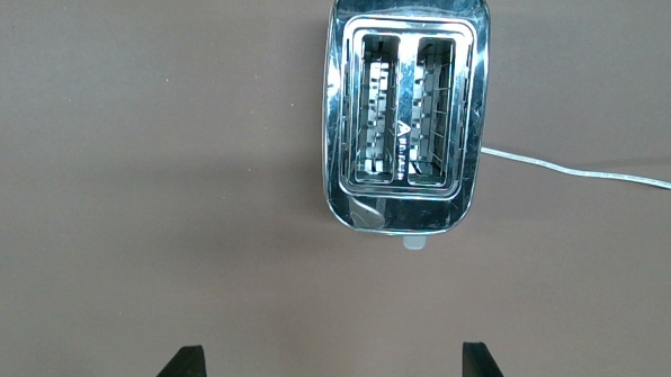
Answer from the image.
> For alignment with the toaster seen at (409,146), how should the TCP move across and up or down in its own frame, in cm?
right 5.8 / up 7.4
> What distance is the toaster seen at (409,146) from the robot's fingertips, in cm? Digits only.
28.2
